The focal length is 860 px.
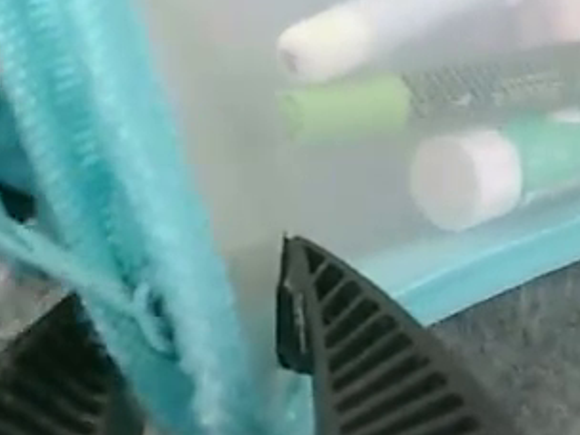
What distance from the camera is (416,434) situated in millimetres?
95

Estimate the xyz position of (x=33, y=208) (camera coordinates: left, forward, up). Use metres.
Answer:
(0.033, 0.110, 0.001)

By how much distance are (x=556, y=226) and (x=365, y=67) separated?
0.066 m

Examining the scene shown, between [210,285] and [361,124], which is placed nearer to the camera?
[210,285]

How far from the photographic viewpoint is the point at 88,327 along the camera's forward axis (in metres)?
0.114

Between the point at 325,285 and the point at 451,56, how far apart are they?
0.299 ft

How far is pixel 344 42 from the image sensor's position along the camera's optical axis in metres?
0.181

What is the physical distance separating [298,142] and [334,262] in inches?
2.33

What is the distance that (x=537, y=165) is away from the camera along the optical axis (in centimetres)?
20.3

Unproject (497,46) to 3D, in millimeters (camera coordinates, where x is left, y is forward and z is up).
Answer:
(-49, 199, 40)

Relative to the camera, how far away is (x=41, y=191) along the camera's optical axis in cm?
10.6

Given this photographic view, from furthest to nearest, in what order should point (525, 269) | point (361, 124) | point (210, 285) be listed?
point (525, 269)
point (361, 124)
point (210, 285)

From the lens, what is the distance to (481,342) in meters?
0.214

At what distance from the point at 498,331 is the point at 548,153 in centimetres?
4.5

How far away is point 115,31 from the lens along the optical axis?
0.105 m

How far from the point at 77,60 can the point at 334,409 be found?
0.168 feet

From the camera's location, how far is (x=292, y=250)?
130 millimetres

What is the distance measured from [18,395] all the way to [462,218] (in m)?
0.121

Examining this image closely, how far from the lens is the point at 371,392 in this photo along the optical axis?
0.101 m

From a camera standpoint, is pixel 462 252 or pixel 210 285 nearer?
pixel 210 285

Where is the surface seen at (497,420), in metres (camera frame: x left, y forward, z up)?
(-0.022, 0.095, -0.022)

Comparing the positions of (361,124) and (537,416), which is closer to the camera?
(361,124)

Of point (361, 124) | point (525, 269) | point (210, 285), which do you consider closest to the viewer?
point (210, 285)
